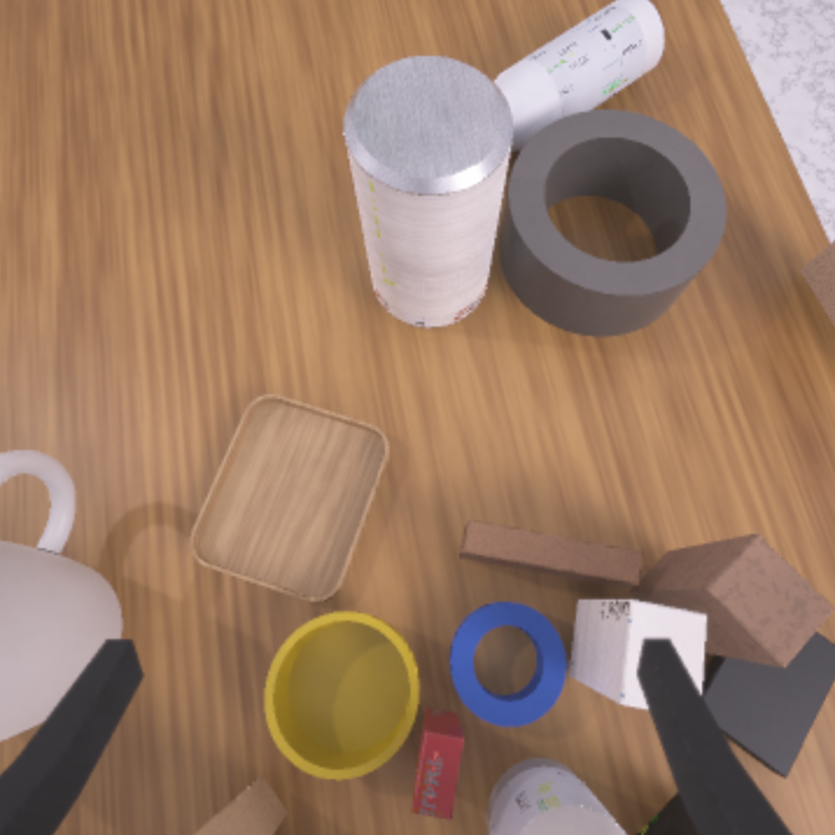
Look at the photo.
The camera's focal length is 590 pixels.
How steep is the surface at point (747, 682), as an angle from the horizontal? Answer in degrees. 0°
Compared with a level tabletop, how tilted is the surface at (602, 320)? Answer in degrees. 90°
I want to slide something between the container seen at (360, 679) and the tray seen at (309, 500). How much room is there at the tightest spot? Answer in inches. 0.3 inches
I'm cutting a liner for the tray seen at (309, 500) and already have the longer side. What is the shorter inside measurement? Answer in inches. 2.9 inches
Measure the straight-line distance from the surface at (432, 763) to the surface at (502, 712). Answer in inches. 1.9 inches
